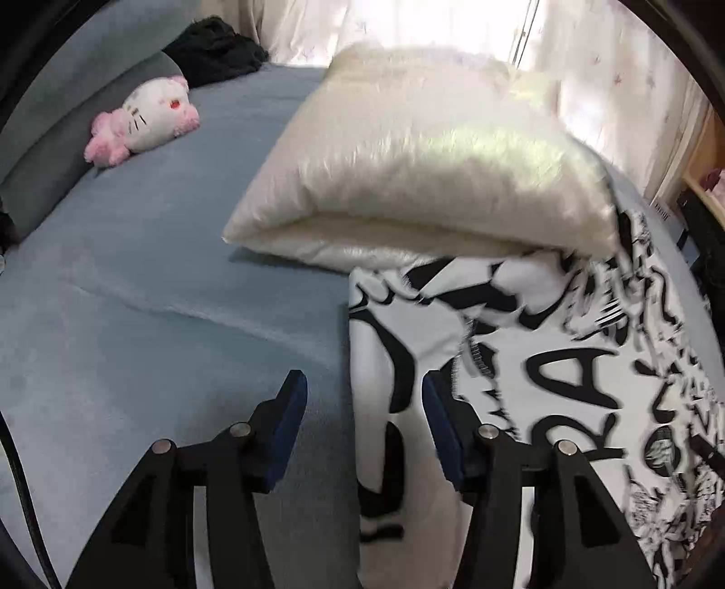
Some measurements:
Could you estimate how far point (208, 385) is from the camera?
142 mm
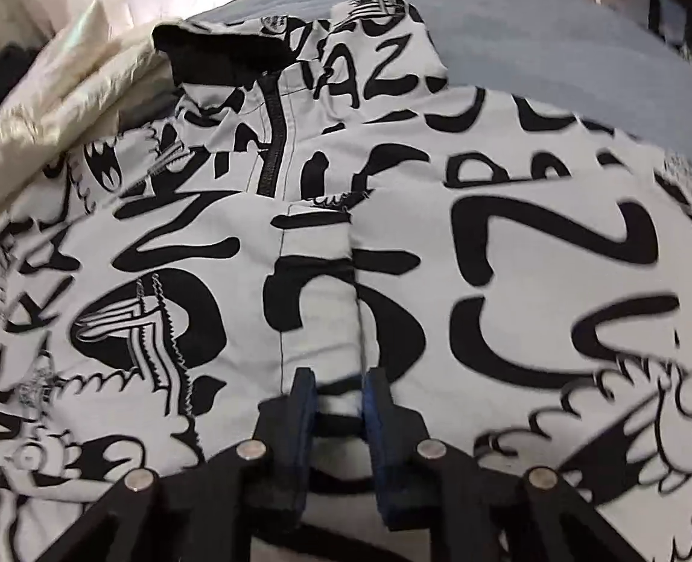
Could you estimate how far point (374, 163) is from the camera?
233 mm
